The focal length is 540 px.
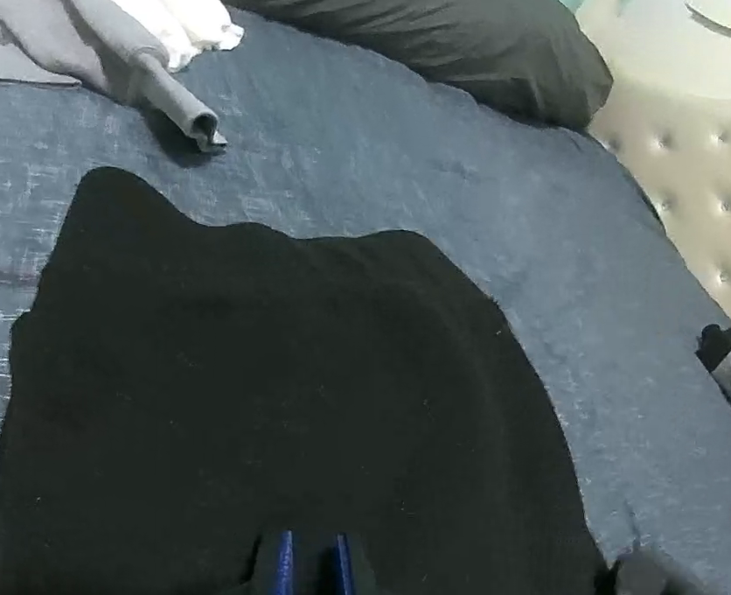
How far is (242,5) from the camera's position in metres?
0.666

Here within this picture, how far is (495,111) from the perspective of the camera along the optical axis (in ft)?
3.009

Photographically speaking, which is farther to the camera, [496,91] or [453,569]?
[496,91]

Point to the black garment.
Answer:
[275, 400]

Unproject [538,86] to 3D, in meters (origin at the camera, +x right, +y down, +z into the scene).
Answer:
(0.319, -0.397, 0.908)

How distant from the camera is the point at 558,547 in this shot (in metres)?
0.156

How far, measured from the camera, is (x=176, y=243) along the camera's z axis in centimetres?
17.4

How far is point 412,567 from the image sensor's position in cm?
12.8

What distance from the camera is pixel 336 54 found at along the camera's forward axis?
71.3 centimetres

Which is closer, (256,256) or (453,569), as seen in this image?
(453,569)

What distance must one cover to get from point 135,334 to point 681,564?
39.5cm

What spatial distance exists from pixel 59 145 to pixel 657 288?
30.05 inches

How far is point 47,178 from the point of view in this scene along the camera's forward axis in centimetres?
25.7

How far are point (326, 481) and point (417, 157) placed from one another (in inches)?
18.65

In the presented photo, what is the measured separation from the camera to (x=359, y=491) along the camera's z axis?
13.8 cm

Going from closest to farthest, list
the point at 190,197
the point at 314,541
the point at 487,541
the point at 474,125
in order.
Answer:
the point at 314,541 → the point at 487,541 → the point at 190,197 → the point at 474,125

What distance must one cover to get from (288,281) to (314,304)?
0.013 meters

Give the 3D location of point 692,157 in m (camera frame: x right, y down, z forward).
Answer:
(0.657, -0.311, 0.923)
